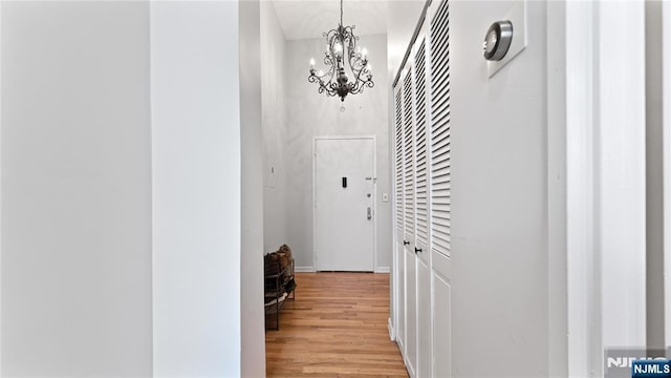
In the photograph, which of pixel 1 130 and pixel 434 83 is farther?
pixel 434 83

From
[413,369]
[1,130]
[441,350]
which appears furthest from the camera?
[413,369]

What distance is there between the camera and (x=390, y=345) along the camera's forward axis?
7.56 feet

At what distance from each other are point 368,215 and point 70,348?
4.17m

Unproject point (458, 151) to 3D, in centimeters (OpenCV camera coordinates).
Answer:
(38, -12, 93)

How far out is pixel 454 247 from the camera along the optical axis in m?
0.98

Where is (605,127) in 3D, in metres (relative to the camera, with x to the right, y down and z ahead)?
(0.36, -0.08, 0.40)

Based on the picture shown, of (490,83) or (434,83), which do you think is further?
(434,83)

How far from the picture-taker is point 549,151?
0.48 metres

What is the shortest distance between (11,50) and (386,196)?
4268 mm

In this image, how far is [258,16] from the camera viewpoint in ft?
3.20

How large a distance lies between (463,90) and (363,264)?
159 inches

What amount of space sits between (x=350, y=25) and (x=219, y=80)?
4.25 meters

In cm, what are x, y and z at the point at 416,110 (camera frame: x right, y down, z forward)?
(45, -43, 164)

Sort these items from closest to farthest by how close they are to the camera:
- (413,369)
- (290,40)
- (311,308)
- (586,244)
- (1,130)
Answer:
(586,244), (1,130), (413,369), (311,308), (290,40)

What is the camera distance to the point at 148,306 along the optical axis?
71 centimetres

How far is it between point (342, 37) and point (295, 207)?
8.48ft

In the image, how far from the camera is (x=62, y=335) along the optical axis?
2.13 ft

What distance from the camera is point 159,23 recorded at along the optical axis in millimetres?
708

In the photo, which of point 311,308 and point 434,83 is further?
point 311,308

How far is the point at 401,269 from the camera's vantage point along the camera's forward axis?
219 cm

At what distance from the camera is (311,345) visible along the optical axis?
2316 mm

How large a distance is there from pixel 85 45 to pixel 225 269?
59cm
